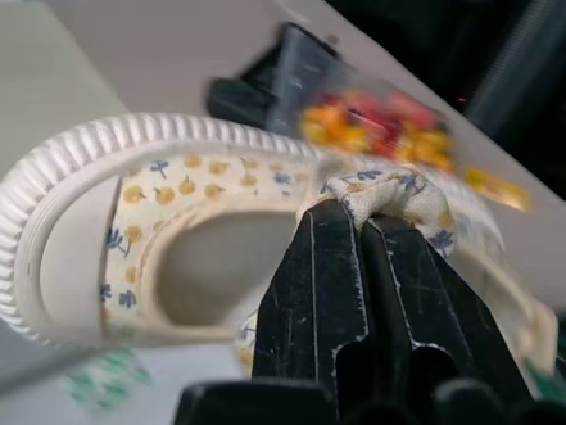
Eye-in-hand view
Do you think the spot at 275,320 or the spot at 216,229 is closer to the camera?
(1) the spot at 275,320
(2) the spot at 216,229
(1) the spot at 275,320
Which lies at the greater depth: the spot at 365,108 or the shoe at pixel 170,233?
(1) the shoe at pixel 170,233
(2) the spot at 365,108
(2) the spot at 365,108
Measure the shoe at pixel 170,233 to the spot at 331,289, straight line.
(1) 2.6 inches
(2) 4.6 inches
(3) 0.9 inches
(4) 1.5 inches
(1) 2.6 inches
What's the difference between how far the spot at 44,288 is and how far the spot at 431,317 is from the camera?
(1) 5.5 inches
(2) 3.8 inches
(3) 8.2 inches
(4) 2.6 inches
(4) 2.6 inches
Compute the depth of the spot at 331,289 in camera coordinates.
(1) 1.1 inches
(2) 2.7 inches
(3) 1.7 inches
(2) 2.7 inches
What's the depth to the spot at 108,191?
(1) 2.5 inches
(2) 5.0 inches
(2) 5.0 inches
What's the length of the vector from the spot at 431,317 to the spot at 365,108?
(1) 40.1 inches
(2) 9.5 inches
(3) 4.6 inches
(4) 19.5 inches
(4) 19.5 inches
